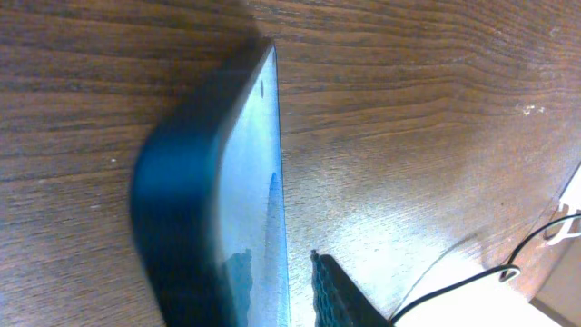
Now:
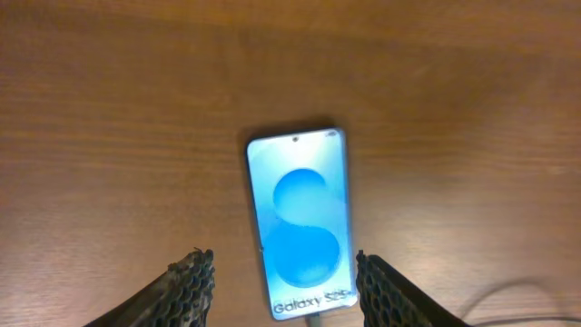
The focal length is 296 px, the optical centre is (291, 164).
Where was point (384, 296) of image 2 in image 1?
on the gripper
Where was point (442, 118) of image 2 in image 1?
[432, 38]
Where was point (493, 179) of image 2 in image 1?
[466, 134]
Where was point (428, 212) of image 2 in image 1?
[392, 192]
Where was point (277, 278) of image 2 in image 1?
out of view
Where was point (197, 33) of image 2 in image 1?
out of view
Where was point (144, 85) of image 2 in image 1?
out of view
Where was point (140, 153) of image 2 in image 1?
out of view
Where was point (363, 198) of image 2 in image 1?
[303, 193]
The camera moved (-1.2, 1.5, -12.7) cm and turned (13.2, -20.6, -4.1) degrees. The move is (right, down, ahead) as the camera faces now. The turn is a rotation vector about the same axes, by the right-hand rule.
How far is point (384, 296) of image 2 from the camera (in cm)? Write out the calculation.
Same point in image 1: it moves with the camera, so can't triangulate
Depth ≈ 7.8 cm
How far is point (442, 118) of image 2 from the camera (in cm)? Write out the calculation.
Same point in image 1: (432, 38)
Lens distortion: small
Without the rotation = (432, 38) rotated by (-13.2, 20.6, 4.1) degrees = (588, 106)
Shift in x = 588 - 442 = 146 px
Pixels from centre = 588 - 291 = 297 px
Depth = (focal length × move right - pixels from centre × move ahead) / shift = (296 × (-1.2) - 297 × (-12.7)) / 146 = (-355.2 - (-3771.9)) / 146 = 3416.7 / 146 = 23.4 cm
